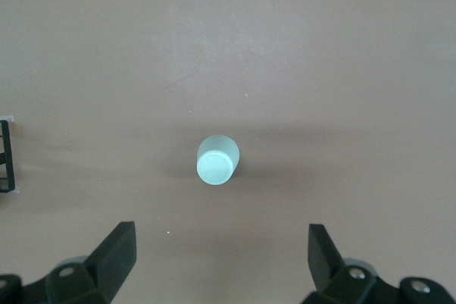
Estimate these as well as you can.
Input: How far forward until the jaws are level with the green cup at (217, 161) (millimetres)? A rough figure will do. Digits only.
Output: 287
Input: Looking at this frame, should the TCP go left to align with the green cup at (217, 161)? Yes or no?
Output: Yes
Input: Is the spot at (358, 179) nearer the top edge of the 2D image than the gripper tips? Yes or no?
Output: Yes
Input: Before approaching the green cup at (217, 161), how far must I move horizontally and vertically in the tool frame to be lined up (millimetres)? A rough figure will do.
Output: left by 27, then down by 31
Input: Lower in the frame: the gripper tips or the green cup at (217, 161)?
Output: The gripper tips
